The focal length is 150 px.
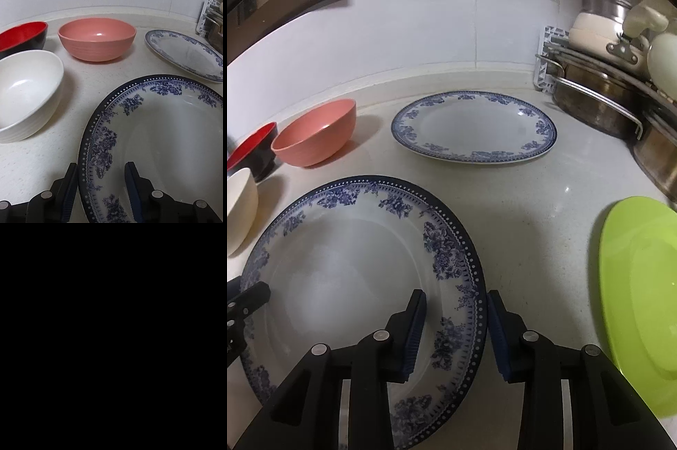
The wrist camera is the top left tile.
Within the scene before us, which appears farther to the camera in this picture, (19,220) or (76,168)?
(76,168)

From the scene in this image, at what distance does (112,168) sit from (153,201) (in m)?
0.052

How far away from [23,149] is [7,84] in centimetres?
9.5

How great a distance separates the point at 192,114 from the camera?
0.159 m

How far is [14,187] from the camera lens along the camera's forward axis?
4.16 inches

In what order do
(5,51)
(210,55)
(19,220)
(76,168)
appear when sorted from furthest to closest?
(210,55), (5,51), (76,168), (19,220)

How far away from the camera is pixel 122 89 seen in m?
0.153

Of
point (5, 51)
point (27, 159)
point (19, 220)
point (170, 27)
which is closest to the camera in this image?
point (19, 220)

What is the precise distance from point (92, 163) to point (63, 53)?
8.55 inches

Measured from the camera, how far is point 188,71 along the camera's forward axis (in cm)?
22.6

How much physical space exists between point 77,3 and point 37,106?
312 mm

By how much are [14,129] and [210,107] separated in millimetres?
210

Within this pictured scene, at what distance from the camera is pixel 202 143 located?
0.141 meters

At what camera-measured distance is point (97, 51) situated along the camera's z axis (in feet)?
0.628

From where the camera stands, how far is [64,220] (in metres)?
0.060

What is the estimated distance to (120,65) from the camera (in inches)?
9.09

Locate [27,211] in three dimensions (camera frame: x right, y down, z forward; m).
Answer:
(-0.042, 0.049, 0.054)

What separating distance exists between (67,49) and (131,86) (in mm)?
118

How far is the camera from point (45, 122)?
0.130m

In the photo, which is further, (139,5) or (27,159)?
(139,5)

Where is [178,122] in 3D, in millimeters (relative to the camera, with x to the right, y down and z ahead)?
(74, 11, 152)

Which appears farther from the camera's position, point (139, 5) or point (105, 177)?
point (139, 5)

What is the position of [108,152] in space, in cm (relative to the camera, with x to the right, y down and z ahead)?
(-0.2, 3.3, 12.0)
